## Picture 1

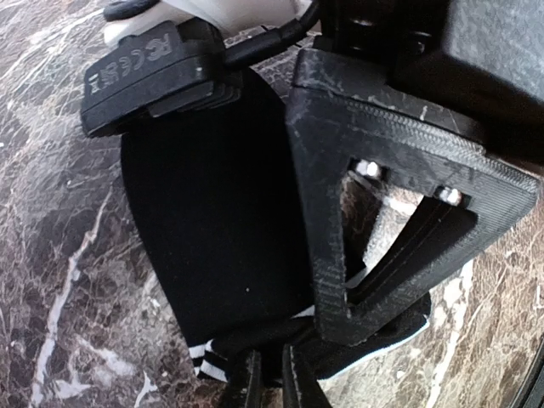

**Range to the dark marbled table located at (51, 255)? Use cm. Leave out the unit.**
9.9

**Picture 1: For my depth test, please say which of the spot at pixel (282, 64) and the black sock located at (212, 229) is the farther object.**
spot at pixel (282, 64)

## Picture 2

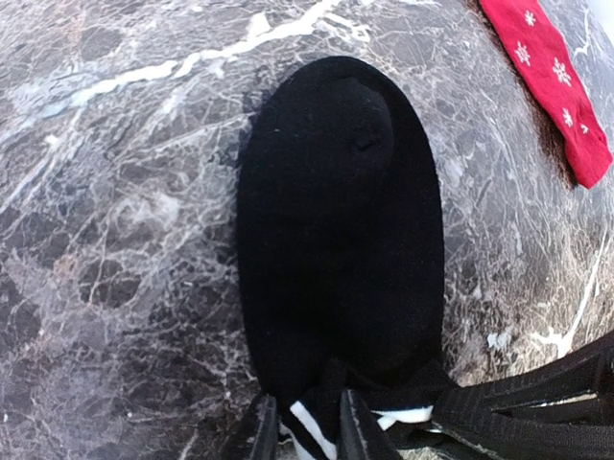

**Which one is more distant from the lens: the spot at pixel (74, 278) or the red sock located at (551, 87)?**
red sock located at (551, 87)

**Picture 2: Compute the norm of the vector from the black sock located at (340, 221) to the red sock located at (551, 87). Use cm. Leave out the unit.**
17.2

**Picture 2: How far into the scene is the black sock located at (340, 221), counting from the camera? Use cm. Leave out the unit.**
10.5

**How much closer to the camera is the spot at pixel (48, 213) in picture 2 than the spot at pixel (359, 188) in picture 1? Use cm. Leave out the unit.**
3.8

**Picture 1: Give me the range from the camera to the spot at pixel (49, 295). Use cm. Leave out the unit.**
9.5

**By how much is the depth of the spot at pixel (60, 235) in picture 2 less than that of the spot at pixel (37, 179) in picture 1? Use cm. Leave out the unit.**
2.2

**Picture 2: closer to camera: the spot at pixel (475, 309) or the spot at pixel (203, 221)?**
spot at pixel (203, 221)

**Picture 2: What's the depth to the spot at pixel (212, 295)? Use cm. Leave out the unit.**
9.5

